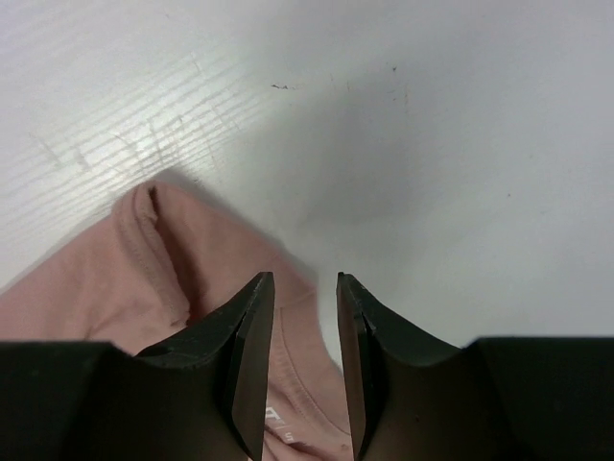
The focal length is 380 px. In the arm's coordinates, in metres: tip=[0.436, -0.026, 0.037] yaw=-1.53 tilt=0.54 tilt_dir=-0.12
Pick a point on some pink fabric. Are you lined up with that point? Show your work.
Pink fabric: pixel (160, 263)
Going straight down, the gripper lands at: (298, 253)
Offset right in the image ≈ -0.062 m
Offset up in the image ≈ -0.001 m
Image right, in the arm's axes = (cos(yaw), sin(yaw)) = (cos(-1.53), sin(-1.53)) = (0.041, -0.999)
Image up, in the arm's axes = (-sin(yaw), cos(yaw)) = (0.999, 0.041)
Move = offset right × image right + offset up × image up = -0.062 × (0.041, -0.999) + (-0.001) × (0.999, 0.041) = (-0.004, 0.062) m
Target = tip + move = (0.436, -0.026) + (-0.004, 0.062) = (0.432, 0.036) m
Distance to move = √((-0.004)² + 0.062²) = 0.062 m
Lined up (within 0.02 m)? 0.062 ≥ 0.02, so no
